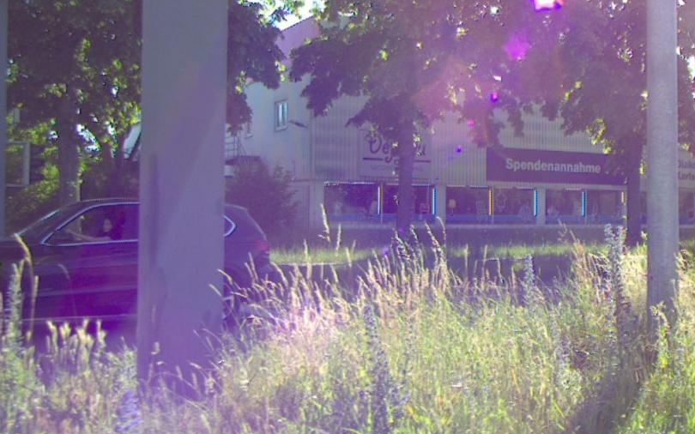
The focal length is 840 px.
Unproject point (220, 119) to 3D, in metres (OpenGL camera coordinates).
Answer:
(-0.82, 0.61, -5.56)

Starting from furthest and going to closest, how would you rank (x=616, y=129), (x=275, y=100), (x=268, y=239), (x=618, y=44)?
1. (x=275, y=100)
2. (x=618, y=44)
3. (x=616, y=129)
4. (x=268, y=239)

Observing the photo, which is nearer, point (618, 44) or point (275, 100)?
point (618, 44)

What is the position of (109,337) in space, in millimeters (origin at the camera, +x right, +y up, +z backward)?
(-2744, -1346, -10149)

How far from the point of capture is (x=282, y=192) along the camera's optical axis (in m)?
31.4

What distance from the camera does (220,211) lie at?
5394mm

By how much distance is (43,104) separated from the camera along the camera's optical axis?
2164cm

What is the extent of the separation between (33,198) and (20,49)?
8649 millimetres

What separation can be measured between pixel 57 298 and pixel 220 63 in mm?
6316

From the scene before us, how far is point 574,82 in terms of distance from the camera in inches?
1357

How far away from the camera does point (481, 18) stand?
24.1 meters

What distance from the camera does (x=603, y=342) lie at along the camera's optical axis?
5.34 m

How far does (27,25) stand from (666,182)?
1816cm

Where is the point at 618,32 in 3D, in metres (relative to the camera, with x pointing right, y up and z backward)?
(9.49, 6.23, -28.74)

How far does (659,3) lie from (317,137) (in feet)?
94.0

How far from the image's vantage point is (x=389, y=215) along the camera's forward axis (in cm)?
3313

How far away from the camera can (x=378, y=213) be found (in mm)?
36046

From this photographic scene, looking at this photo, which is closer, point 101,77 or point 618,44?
point 101,77

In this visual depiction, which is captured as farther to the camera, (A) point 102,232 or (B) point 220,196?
(A) point 102,232

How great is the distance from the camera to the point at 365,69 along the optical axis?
27061 millimetres

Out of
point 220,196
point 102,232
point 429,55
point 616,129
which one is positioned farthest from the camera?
point 616,129

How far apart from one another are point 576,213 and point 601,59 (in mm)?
14591

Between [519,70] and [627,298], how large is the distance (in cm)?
1931
